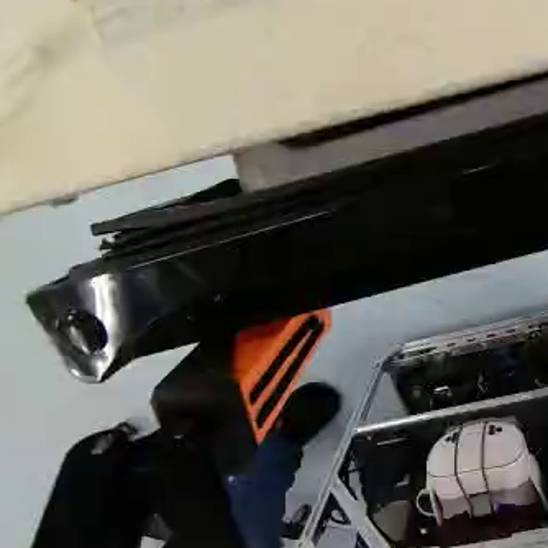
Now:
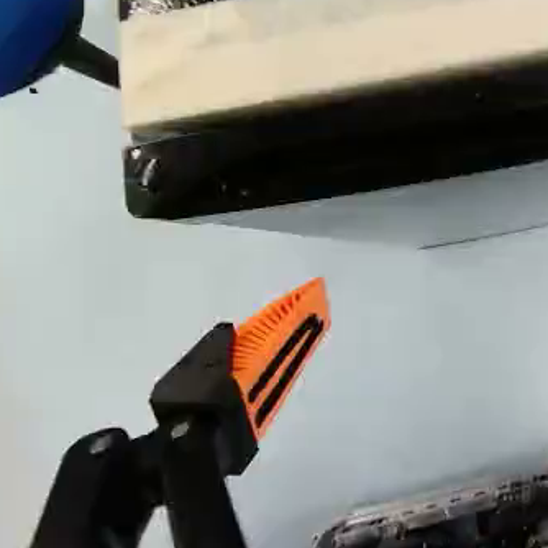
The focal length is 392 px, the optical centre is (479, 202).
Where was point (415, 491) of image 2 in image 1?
[457, 327]
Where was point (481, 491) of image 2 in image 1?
[513, 329]
